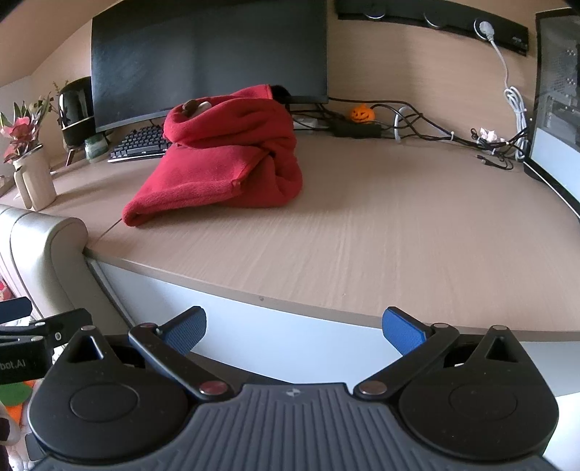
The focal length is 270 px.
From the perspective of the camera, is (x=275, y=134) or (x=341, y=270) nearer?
(x=341, y=270)

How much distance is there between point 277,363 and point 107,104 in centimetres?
83.1

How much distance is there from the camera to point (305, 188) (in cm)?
38.1

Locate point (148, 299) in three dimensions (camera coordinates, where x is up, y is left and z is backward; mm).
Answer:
(-69, 185, -298)

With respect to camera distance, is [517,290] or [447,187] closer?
[517,290]

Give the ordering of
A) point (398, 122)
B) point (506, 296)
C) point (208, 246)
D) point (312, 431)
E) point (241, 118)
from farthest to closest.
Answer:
point (398, 122), point (241, 118), point (208, 246), point (506, 296), point (312, 431)

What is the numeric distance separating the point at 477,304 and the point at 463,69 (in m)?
0.59

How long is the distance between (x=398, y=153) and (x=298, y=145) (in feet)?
0.67

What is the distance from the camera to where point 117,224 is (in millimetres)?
331

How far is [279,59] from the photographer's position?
1.563 ft

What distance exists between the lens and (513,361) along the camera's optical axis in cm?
6.0

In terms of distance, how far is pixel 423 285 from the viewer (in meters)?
0.22

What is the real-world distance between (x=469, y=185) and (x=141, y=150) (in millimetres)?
719

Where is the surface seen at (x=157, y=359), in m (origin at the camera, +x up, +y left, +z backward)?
(-0.033, 0.040, -0.066)

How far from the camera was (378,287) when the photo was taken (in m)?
0.23

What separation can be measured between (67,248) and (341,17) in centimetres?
71.2

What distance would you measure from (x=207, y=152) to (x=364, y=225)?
0.716ft

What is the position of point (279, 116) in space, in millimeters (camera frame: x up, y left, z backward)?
(201, 28, -394)

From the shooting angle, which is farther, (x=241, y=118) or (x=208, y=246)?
(x=241, y=118)

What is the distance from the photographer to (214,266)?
0.26 meters

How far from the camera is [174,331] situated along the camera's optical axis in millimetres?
94

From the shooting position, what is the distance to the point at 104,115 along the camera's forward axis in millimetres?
604

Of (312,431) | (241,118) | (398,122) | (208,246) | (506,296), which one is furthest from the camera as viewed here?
(398,122)
